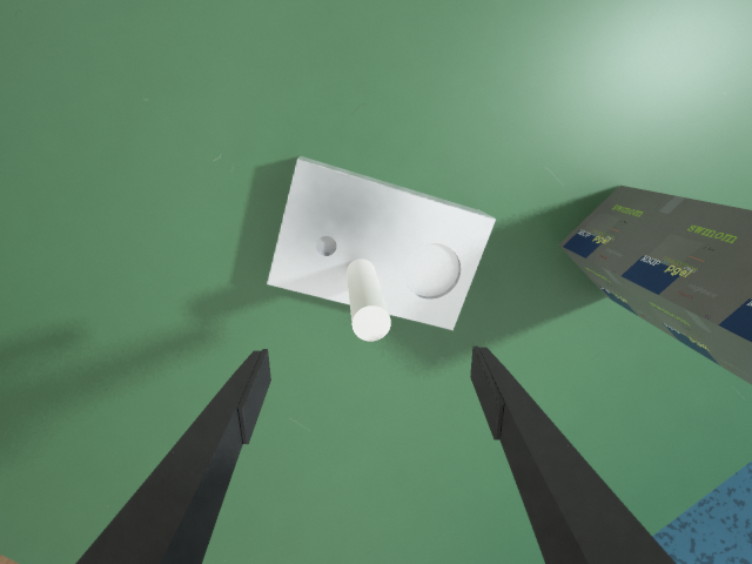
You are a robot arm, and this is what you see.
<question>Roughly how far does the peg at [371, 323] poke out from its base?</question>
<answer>64mm</answer>
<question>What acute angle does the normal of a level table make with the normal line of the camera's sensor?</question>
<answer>20 deg</answer>
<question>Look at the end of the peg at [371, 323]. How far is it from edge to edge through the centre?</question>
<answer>15mm</answer>
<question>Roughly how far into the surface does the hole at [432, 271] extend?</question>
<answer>4mm</answer>
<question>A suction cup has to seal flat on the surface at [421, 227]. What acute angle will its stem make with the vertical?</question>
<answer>0 deg</answer>
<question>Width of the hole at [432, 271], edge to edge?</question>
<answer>31mm</answer>
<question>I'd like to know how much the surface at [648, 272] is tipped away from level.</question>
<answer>90 deg</answer>
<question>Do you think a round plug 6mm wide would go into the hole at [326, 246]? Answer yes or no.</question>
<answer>yes</answer>
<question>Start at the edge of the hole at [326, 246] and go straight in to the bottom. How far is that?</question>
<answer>7mm</answer>
